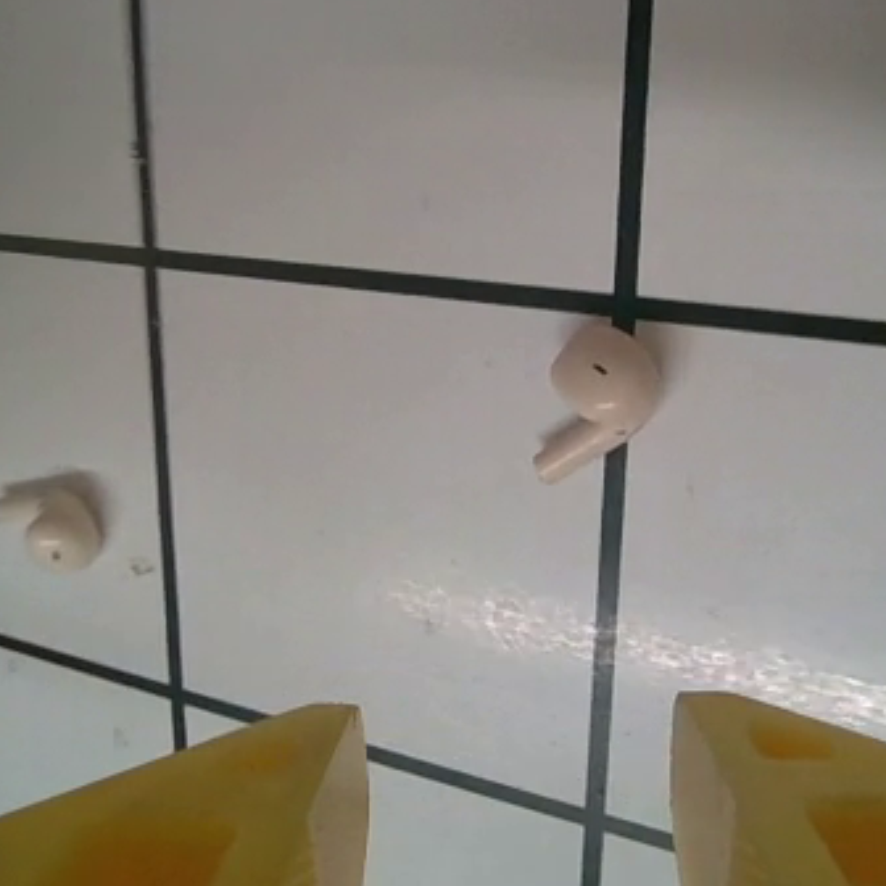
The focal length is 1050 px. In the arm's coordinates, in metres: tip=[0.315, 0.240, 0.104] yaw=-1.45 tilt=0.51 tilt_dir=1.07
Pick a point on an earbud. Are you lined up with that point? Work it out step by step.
Earbud: at (607, 378)
Spot straight below the gripper: (730, 487)
Offset right in the picture ~ -0.019 m
Offset up in the picture ~ 0.018 m
Picture right, in the arm's axes = (cos(yaw), sin(yaw)) = (cos(-1.45), sin(-1.45)) = (0.121, -0.993)
Picture up, in the arm's axes = (-sin(yaw), cos(yaw)) = (0.993, 0.121)
Move = offset right * picture right + offset up * picture up = -0.019 * (0.121, -0.993) + 0.018 * (0.993, 0.121) = (0.016, 0.021) m
New position = tip + move = (0.315, 0.240) + (0.016, 0.021) = (0.331, 0.261) m
Distance to move = sqrt(0.016**2 + 0.021**2) = 0.026 m
Lined up (within 0.02 m)? 0.026 >= 0.02, so no
